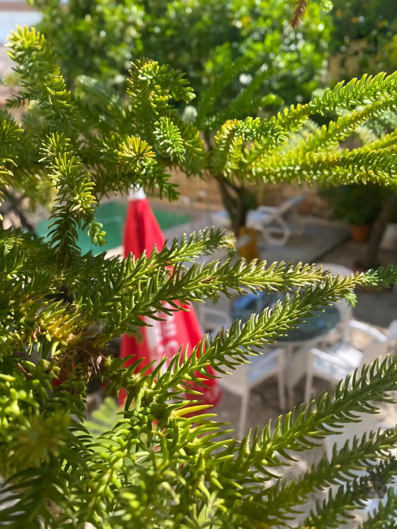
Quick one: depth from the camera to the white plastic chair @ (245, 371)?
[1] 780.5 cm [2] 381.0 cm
2
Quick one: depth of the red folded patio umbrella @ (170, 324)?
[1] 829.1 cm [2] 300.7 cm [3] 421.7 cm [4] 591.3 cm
2
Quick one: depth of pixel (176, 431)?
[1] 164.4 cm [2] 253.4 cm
1
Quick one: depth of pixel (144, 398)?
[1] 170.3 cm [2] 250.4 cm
1
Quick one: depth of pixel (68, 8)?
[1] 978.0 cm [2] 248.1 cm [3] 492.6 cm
3
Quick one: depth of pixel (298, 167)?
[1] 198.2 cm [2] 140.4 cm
1
